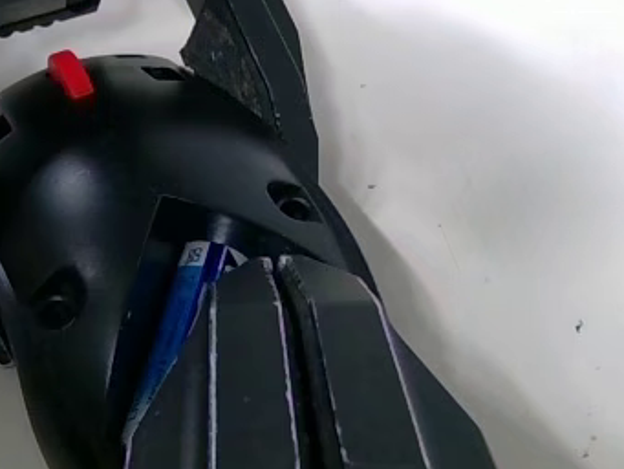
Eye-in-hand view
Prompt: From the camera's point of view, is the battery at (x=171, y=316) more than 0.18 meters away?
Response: no

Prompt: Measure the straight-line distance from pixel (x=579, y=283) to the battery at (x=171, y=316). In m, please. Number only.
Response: 0.082

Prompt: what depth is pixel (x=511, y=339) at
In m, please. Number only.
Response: 0.138

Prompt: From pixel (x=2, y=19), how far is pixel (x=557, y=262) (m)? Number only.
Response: 0.127

